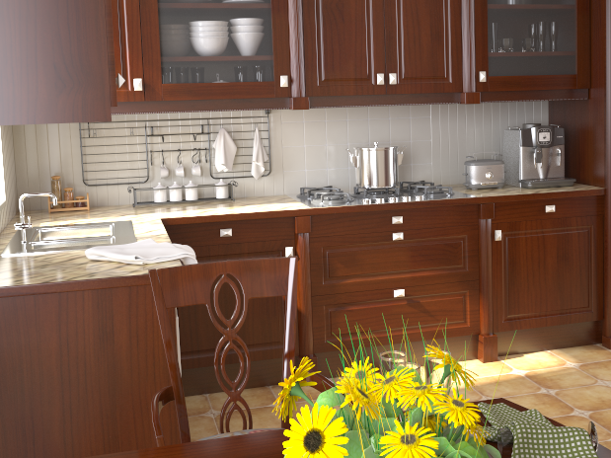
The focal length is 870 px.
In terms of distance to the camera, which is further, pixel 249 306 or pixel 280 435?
pixel 249 306

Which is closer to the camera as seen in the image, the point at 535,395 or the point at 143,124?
the point at 535,395

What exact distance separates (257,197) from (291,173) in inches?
9.3

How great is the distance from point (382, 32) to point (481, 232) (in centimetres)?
106

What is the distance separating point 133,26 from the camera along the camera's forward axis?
12.5 ft

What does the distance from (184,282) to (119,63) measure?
206 centimetres

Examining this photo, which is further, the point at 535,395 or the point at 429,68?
the point at 429,68

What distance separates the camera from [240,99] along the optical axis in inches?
156

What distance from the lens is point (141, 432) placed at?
2.65 metres

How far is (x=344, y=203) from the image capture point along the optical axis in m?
4.03

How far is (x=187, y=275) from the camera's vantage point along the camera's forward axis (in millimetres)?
2005

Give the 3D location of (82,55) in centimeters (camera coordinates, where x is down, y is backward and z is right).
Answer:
(-49, -248, -62)

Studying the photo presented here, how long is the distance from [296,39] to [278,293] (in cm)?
214

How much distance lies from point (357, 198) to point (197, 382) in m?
1.12

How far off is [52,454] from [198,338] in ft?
4.47

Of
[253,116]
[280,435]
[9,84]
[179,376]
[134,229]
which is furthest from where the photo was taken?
[253,116]

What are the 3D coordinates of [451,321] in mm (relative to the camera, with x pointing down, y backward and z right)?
(445, -4188, 704)

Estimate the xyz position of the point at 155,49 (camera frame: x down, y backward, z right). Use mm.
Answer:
(-780, -3833, -649)

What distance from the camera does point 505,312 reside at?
425 cm

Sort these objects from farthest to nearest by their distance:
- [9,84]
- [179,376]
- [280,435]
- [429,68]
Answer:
1. [429,68]
2. [9,84]
3. [179,376]
4. [280,435]

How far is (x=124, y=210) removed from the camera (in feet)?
13.5

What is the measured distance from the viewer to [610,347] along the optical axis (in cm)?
430

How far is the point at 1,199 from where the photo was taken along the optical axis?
373 centimetres
